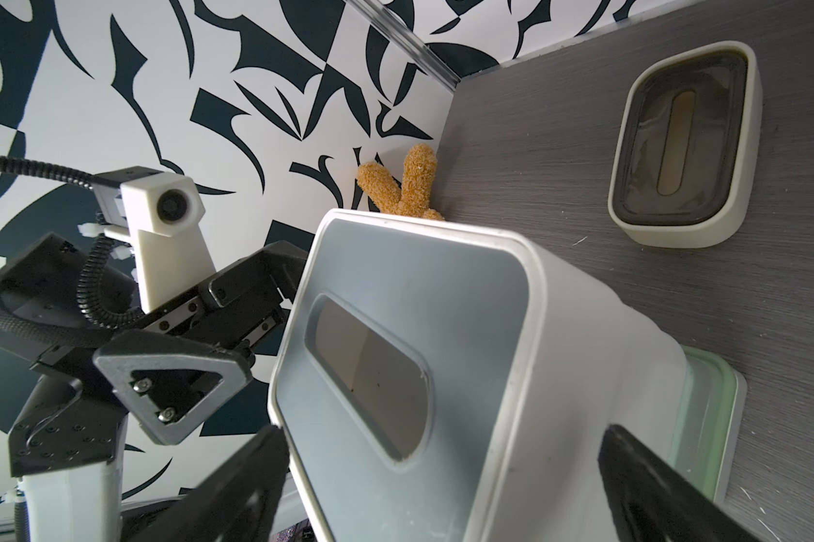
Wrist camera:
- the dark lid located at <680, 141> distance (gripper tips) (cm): 39.6
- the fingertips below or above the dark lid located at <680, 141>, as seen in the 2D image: below
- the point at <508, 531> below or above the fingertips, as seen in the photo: below
